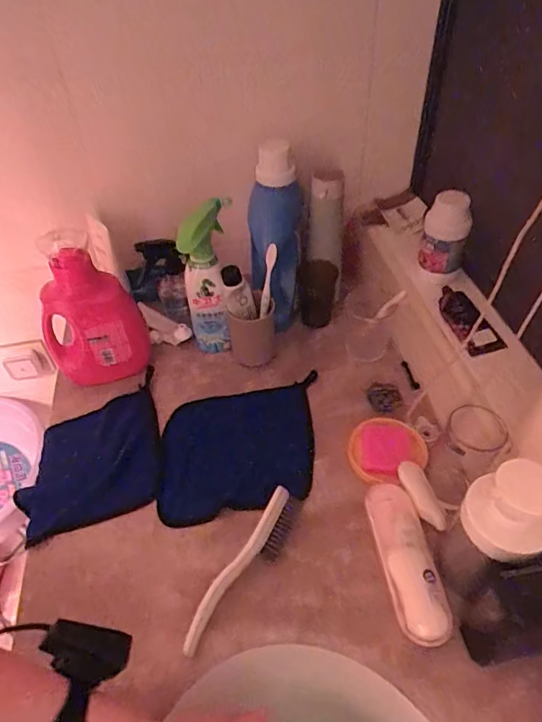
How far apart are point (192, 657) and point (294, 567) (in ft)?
0.448

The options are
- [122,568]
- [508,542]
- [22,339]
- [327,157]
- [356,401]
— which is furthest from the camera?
[22,339]

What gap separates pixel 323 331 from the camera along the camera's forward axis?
82.3 centimetres

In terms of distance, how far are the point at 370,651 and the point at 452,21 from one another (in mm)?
825

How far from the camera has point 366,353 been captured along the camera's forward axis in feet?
2.558

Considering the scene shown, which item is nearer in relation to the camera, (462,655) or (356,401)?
(462,655)

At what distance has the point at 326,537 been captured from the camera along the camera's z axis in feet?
1.849

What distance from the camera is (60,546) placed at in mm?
591

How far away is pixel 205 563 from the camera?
0.564 metres

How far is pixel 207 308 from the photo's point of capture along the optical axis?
747mm

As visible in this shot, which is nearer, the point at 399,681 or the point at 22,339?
the point at 399,681

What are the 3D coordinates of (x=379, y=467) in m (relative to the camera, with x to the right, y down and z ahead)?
(0.140, 0.137, 0.631)

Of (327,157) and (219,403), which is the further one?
(327,157)

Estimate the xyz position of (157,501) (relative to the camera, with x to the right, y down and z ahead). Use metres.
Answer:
(-0.142, 0.175, 0.611)

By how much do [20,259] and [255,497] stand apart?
62.8 centimetres

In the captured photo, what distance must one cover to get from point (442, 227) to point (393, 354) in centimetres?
20.4

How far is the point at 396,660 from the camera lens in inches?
18.98

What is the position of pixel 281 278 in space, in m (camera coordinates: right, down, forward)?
(0.017, -0.135, 0.797)

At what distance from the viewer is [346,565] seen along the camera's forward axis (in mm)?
546

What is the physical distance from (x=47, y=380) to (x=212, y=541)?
2.152 ft

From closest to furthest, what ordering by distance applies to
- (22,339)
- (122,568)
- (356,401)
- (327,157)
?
(122,568), (356,401), (327,157), (22,339)

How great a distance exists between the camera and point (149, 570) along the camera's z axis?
56.8 centimetres

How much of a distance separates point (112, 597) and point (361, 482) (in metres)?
0.323
